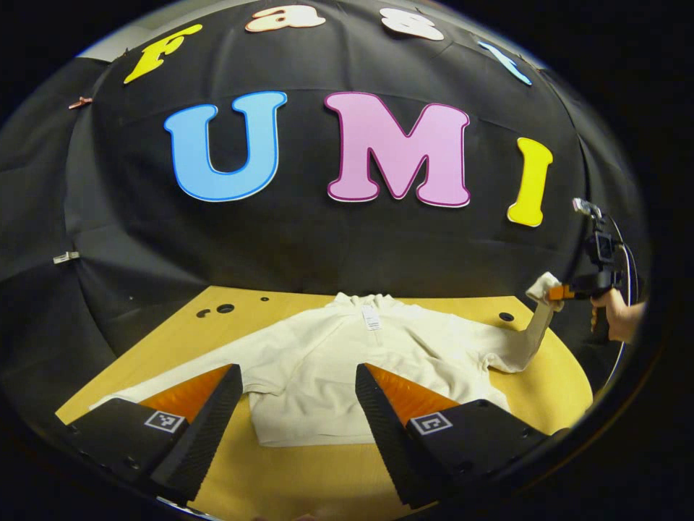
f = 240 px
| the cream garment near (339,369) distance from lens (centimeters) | 39 |
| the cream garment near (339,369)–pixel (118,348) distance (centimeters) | 79 |
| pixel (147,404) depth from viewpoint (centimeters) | 6 |
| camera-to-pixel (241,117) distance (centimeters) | 40 |
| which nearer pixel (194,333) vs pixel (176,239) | pixel (194,333) |
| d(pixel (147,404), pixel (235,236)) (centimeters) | 58 |
